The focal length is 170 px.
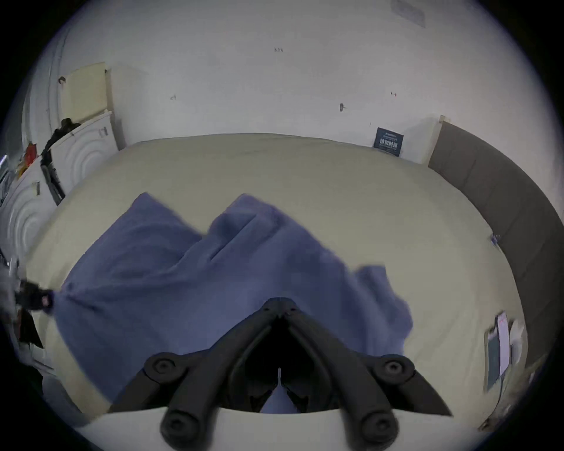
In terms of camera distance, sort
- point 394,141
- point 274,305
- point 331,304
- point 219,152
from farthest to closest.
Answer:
point 394,141 > point 219,152 > point 331,304 > point 274,305

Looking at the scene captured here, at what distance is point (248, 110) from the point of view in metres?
0.703

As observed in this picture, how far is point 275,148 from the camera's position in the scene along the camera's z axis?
556 millimetres

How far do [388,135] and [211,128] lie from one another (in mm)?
968

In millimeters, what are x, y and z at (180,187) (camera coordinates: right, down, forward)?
(-246, -94, 350)

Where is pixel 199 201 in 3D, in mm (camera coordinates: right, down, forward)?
(-167, -49, 309)

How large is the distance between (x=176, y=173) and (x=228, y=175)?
173mm

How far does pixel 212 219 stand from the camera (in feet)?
0.895

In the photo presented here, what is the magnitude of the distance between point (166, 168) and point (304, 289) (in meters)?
0.528

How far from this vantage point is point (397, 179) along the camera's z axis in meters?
0.443

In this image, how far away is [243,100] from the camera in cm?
66.7

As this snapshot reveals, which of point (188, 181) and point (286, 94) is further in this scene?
point (286, 94)

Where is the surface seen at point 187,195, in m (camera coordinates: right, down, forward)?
(-0.206, -0.067, 0.325)

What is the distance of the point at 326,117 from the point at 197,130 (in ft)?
2.328

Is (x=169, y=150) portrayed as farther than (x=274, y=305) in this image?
Yes

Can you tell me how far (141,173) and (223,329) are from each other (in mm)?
578

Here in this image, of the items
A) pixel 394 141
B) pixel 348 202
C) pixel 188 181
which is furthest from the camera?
pixel 394 141

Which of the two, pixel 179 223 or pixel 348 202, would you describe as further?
pixel 348 202

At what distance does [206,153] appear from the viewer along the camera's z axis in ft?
1.720

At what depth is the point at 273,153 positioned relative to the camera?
51.6cm

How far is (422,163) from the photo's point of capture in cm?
72.7

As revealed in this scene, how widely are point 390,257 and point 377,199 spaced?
6.61 inches

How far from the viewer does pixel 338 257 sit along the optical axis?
0.227 meters
